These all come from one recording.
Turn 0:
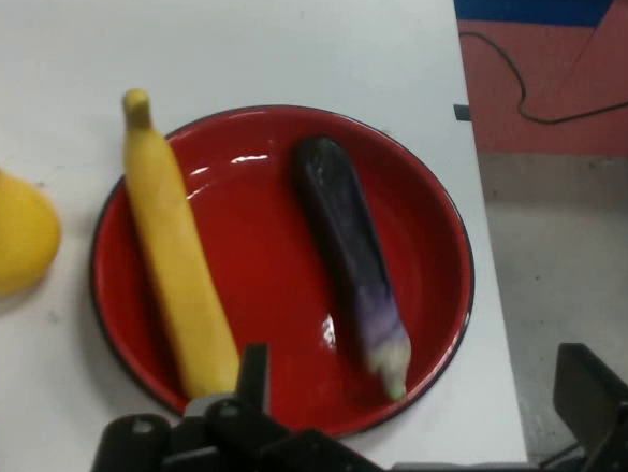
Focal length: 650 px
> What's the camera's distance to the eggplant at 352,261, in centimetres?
42.1
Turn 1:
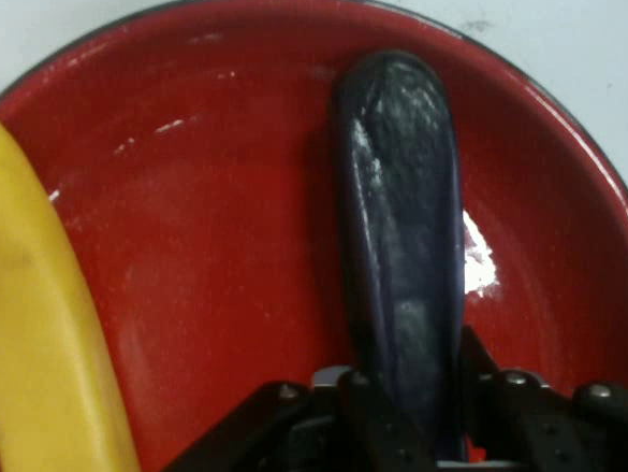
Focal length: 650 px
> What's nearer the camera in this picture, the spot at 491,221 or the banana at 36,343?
banana at 36,343
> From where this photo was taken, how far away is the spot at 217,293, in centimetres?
23.2
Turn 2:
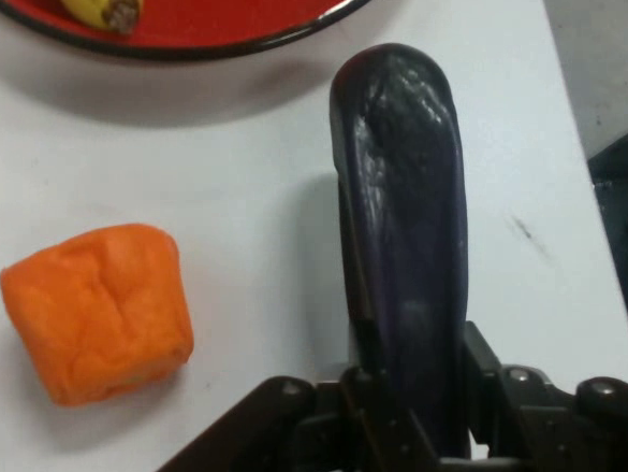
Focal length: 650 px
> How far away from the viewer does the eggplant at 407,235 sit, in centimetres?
17.7
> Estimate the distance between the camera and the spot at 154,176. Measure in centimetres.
27.3
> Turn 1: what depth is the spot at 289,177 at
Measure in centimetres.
24.0
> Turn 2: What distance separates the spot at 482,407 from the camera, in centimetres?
15.3
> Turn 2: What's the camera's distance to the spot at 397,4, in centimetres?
29.7
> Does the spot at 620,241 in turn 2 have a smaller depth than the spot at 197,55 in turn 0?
no
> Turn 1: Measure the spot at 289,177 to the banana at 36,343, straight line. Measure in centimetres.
10.2
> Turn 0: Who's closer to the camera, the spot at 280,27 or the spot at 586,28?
spot at 280,27
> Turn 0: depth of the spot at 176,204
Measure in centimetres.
40.4
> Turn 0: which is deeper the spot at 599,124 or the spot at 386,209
spot at 599,124
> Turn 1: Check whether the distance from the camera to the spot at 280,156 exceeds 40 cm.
no
